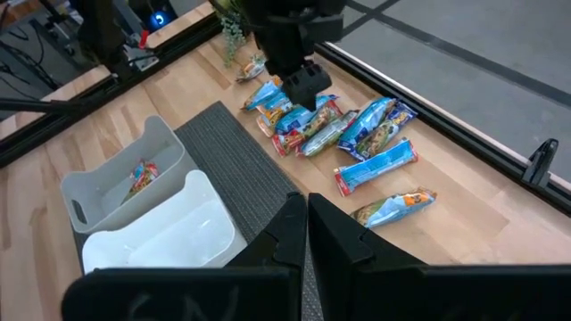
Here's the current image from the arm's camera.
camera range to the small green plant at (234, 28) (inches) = 26.4
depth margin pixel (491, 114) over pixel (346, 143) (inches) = 36.3
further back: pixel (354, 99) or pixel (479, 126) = pixel (479, 126)
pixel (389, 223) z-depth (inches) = 15.8
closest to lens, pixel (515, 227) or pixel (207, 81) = pixel (515, 227)
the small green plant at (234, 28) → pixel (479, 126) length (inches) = 49.7
